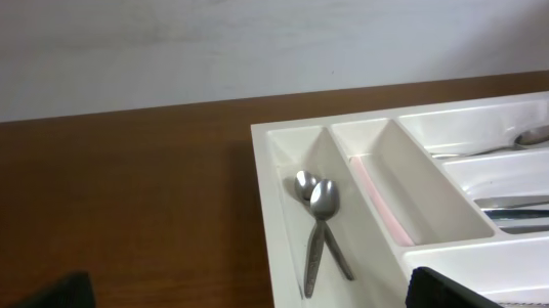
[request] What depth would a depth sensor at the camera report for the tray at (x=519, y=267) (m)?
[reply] 0.248
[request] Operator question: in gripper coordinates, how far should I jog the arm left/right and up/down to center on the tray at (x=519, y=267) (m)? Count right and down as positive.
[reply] [0.201, 0.103]
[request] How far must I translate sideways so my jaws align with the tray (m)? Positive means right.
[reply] 0.201
